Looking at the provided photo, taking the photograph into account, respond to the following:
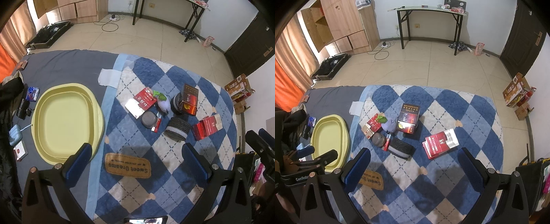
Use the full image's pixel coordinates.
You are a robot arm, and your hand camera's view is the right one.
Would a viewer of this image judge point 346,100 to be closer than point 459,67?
Yes

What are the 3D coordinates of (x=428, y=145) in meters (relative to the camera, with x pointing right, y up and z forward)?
(0.046, -0.086, 0.309)

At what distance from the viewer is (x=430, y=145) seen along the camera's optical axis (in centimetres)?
30.8

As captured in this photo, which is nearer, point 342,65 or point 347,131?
point 347,131

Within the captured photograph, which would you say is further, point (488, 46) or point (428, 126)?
point (488, 46)

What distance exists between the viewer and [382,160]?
352 mm

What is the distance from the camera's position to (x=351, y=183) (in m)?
0.064

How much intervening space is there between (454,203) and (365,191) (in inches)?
12.96

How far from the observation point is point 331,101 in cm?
48.8

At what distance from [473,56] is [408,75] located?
1.089 meters

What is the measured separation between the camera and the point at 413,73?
110.8cm

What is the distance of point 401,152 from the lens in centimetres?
30.3

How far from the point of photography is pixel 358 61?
1.334 m

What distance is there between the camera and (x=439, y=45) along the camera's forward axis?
1368mm

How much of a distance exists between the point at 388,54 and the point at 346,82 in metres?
0.699

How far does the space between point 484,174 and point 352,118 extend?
1.602 feet

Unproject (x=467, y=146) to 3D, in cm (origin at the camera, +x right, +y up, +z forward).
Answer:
(19.9, -10.7, 34.7)

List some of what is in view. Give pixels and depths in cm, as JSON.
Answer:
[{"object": "quilt", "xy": [447, 181], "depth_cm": 30.5}]
